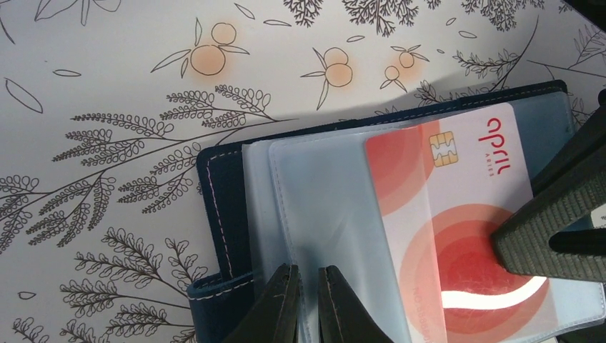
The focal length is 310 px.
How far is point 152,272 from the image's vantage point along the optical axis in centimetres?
10.0

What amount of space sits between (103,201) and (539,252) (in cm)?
14.4

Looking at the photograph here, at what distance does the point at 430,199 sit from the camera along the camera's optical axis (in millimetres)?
108

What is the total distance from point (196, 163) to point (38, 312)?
63 mm

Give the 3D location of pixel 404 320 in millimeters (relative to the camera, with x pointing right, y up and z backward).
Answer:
(35, -52, -106)

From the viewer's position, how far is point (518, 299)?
11.2 cm

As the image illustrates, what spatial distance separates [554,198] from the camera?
9.9cm

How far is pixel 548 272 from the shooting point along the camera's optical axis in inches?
4.07

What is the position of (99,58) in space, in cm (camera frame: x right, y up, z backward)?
(-6.5, 3.5, -9.7)

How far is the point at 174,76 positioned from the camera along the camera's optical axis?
0.337 ft

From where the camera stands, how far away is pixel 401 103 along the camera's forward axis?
123mm

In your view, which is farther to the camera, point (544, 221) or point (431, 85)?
point (431, 85)

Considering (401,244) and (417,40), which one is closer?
(401,244)

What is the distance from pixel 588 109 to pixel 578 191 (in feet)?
0.271

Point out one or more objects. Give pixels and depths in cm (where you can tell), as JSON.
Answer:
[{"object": "red blot", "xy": [468, 261], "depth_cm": 11.0}, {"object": "clear sleeve", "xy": [308, 301]}, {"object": "stitched cover", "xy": [218, 207], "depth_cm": 10.4}]

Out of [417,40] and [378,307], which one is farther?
[417,40]

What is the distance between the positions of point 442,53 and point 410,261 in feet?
0.282

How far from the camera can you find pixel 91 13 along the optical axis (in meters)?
0.097
